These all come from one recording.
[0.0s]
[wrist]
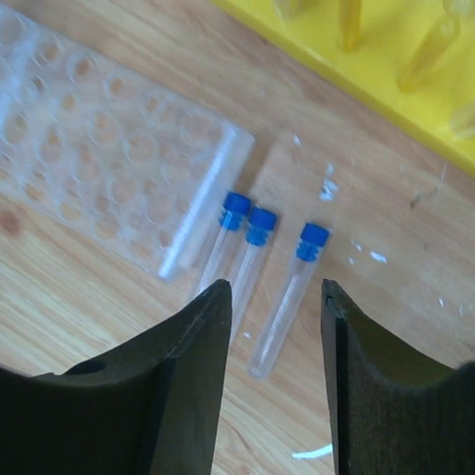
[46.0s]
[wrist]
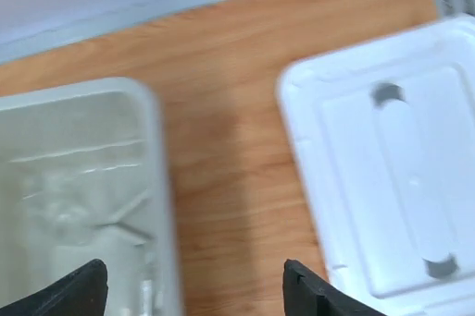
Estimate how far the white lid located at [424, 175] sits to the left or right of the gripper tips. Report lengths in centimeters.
right: 22.0
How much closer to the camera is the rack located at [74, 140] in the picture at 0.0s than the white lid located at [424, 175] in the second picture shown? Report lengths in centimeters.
17.8
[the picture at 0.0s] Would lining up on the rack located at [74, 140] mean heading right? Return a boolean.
false
